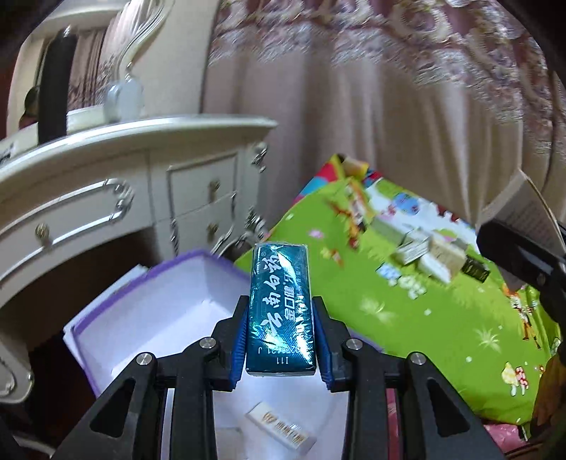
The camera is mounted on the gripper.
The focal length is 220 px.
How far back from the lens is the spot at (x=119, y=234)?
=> I'd estimate 32.5 centimetres.
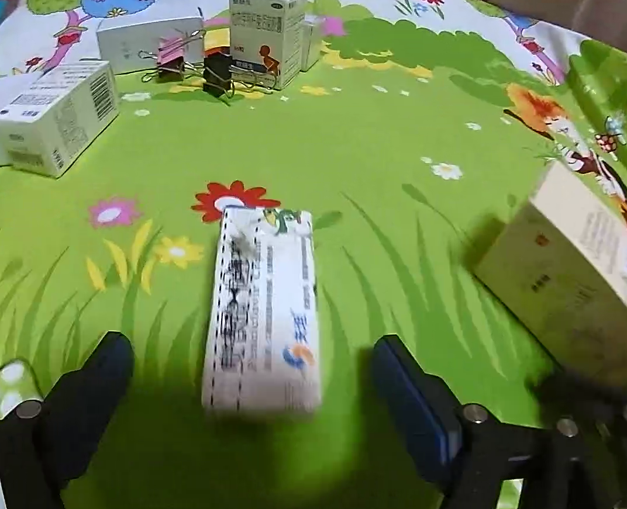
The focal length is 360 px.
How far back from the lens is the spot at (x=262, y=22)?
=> I'd estimate 18.9 centimetres.
